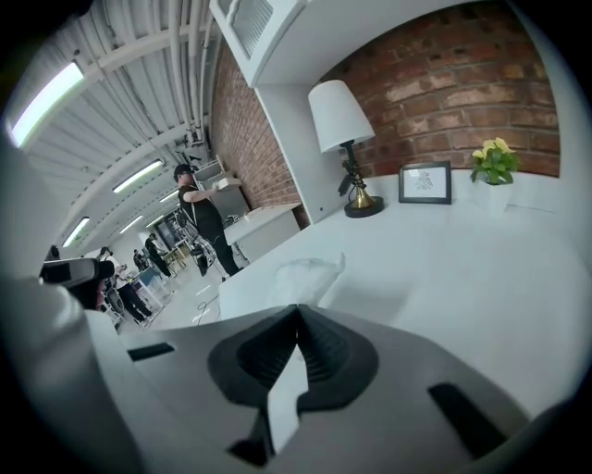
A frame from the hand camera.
which one closer to camera, pixel (249, 108) or pixel (219, 255)? -> pixel (249, 108)
Pixel (362, 249) or pixel (240, 170), which one's closer? -> pixel (362, 249)
How much farther from the camera is pixel (231, 259) than pixel (228, 310)? -> 139.8 centimeters
How much distance separates the camera from pixel (309, 190)? -> 45.9 centimeters
